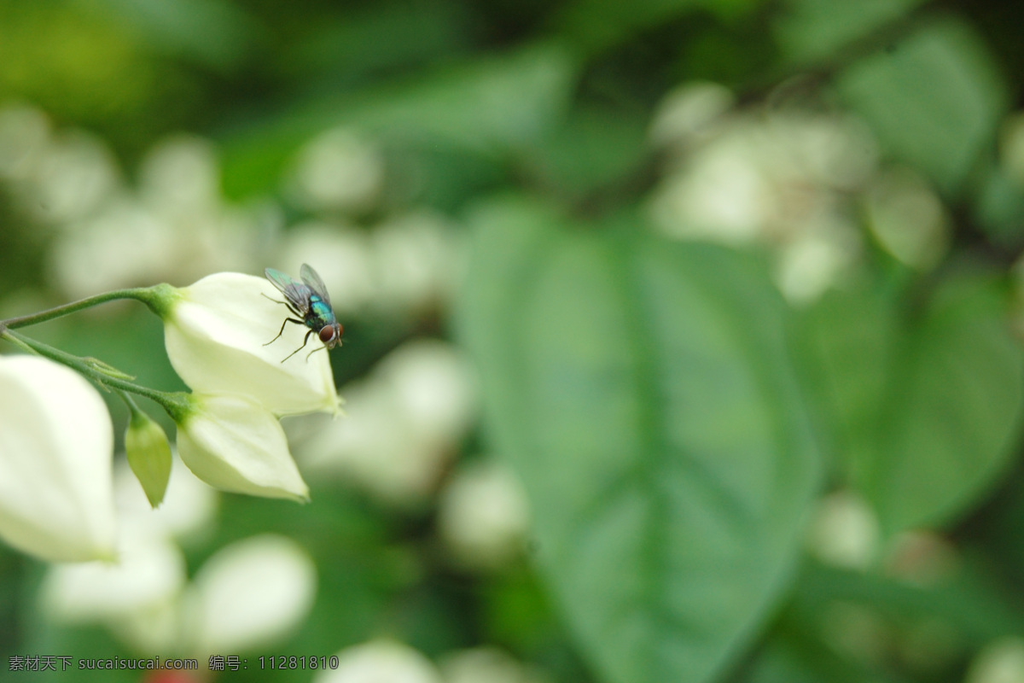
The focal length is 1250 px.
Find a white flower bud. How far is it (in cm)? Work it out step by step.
Pixel: (242, 346)
Edges: (169, 297), (337, 404)
Apparent size = sqrt((337 - 169)**2 + (404 - 297)**2) = 199 px
True size ~ 1.8 cm
Distance = focal length * true size / apparent size = 1250 * 1.8 / 199 = 11.3 cm
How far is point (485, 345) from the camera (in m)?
0.169
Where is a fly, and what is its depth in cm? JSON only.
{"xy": [306, 307], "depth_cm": 12.0}
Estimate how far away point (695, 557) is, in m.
0.152
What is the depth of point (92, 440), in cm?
10.7
